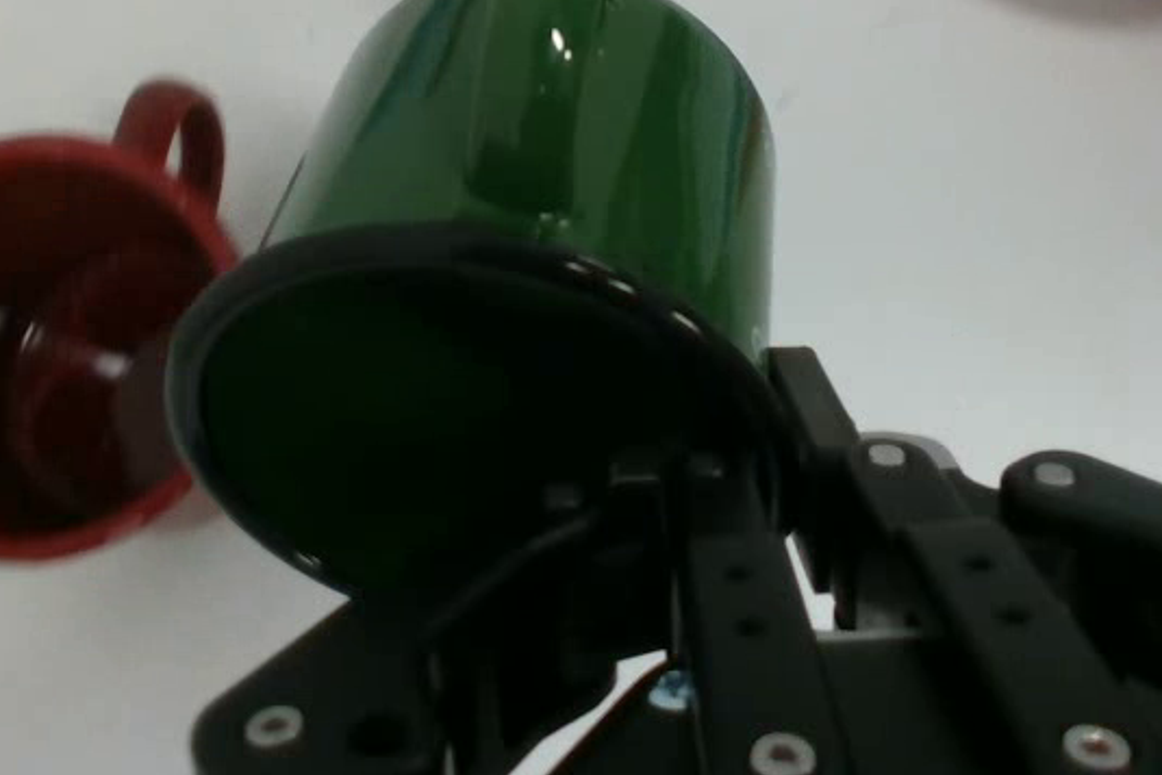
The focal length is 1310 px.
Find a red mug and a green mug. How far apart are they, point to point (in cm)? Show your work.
Red mug: at (5, 348), depth ≈ 36.9 cm
Green mug: at (539, 161), depth ≈ 15.3 cm
Gap across the image ≈ 15.3 cm
Depth gap = 36.9 - 15.3 = 21.6 cm
Total distance = √(gap across the image² + depth gap²) = √(15.3² + 21.6²) = 26.5 cm
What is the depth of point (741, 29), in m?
0.402
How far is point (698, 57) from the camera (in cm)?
19.7
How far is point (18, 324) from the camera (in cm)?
37.2
